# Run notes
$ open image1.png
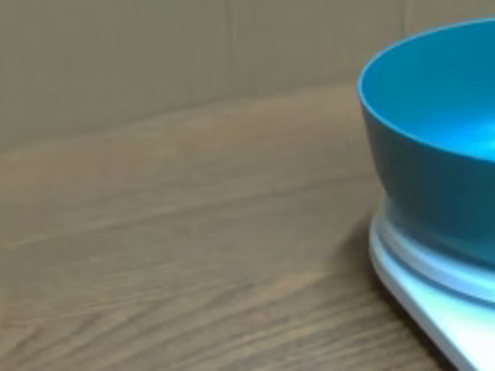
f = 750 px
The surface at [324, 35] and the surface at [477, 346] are 0.368 metres apart.
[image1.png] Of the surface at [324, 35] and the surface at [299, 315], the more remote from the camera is the surface at [324, 35].
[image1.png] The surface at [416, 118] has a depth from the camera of 0.416 metres.
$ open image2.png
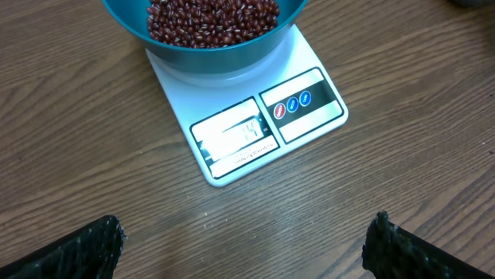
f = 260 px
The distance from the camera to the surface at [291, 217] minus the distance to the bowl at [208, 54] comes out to 0.064 metres.
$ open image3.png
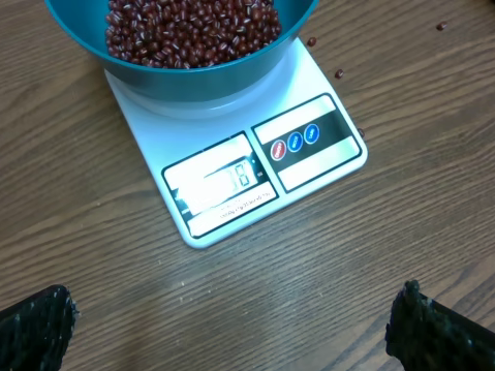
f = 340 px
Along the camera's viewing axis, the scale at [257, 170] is 0.244 metres out.
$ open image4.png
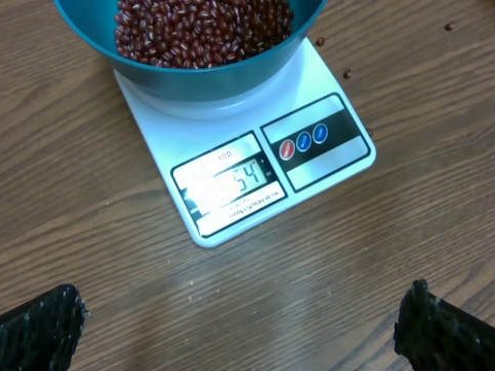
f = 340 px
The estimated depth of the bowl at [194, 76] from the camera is 0.174 metres.
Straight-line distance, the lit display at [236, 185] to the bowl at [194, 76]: 0.089 metres.
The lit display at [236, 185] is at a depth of 0.240 metres.
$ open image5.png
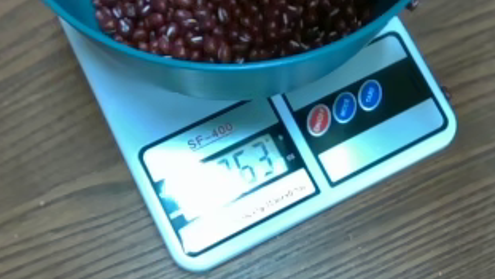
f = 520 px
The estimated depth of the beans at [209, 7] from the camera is 0.228 metres.
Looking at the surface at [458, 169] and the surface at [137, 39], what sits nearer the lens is the surface at [137, 39].
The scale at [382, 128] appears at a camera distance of 0.248 metres.
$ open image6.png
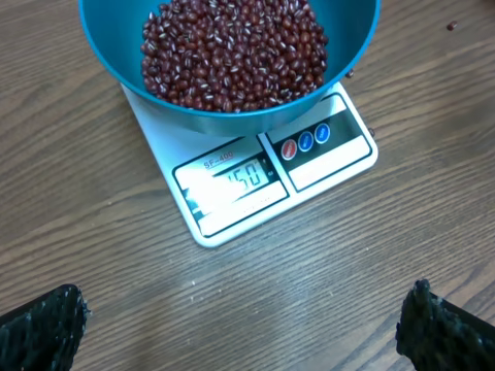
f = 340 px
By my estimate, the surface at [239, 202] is 0.237 metres from the camera.
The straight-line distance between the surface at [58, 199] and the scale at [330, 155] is 0.209 metres.
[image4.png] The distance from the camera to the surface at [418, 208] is 0.256 metres.
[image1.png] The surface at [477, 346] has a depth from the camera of 0.327 metres.
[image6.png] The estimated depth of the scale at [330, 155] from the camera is 0.248 metres.
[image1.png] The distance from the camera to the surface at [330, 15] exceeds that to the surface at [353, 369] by 0.285 metres.
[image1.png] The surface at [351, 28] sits 0.646 metres from the camera.
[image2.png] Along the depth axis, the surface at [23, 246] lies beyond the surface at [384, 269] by 0.142 metres.
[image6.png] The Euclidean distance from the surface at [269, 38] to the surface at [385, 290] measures 0.196 metres.
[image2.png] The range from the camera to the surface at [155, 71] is 0.256 metres.
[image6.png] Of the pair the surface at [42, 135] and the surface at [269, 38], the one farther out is the surface at [42, 135].
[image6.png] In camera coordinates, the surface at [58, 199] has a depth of 0.254 metres.
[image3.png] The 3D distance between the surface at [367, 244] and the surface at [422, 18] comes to 0.220 metres.
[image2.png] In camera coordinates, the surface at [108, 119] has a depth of 0.265 metres.
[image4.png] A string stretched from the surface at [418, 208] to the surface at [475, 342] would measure 0.206 metres.
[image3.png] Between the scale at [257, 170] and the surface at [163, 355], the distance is 0.143 metres.
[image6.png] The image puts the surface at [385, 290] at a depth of 0.237 metres.
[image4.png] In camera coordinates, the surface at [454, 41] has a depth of 0.300 metres.
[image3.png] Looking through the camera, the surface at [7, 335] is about 0.068 metres away.
